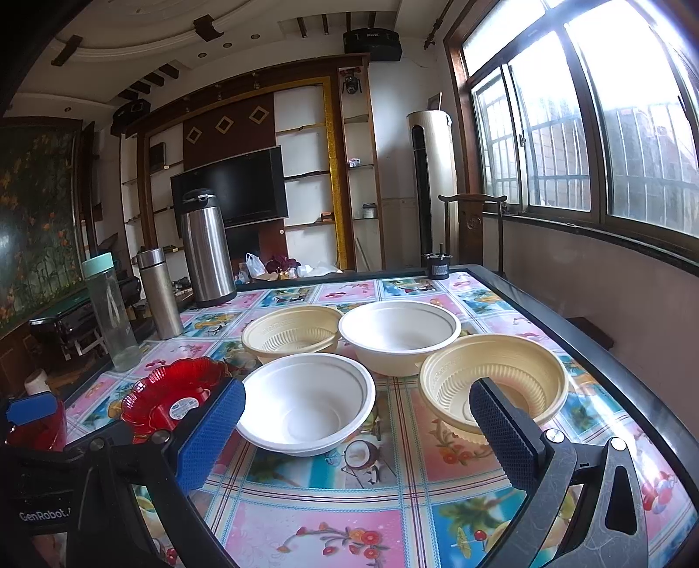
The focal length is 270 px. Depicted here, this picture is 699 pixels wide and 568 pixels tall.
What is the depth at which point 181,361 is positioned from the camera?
31.8 cm

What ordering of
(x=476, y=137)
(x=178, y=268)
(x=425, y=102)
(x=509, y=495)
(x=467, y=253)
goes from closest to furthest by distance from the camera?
(x=509, y=495) < (x=467, y=253) < (x=476, y=137) < (x=425, y=102) < (x=178, y=268)

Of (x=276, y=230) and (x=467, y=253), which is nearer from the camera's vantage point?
(x=467, y=253)

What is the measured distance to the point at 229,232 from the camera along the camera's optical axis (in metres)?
2.418

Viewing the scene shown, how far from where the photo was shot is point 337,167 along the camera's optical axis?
2.208 m

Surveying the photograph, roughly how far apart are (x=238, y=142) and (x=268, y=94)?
582 millimetres

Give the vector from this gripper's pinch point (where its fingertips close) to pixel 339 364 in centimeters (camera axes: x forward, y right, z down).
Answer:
(13.9, -1.8, 2.8)

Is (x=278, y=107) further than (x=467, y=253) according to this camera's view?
Yes

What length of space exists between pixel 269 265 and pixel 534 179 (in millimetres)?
2302

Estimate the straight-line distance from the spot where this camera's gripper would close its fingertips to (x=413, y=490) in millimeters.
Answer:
121

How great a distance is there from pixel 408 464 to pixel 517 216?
1.578 metres

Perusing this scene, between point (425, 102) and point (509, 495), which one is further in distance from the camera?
point (425, 102)

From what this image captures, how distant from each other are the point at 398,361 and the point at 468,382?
0.084 meters

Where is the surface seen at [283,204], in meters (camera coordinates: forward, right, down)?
(2.258, -0.658, -0.866)

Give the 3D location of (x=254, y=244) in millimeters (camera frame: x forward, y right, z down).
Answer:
(2474, -1005, -549)

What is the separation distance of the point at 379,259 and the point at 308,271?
26.11 inches

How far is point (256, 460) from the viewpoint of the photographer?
199 millimetres

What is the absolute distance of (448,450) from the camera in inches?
7.75

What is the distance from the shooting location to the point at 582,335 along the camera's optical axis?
311 millimetres

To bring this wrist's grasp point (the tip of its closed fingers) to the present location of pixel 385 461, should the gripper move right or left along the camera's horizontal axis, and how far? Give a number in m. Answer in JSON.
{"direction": "right", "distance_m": 0.023}

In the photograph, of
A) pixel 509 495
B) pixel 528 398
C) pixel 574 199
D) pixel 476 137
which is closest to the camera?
pixel 509 495

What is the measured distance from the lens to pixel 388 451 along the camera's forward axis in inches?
8.09

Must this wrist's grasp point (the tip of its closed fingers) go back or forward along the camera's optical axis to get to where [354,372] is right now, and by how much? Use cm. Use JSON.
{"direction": "forward", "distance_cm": 12.3}

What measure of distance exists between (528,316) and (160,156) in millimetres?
3407

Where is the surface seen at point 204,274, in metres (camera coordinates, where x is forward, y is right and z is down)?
(0.616, -0.395, -0.068)

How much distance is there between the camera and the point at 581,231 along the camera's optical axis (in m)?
0.824

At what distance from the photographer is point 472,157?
1.854m
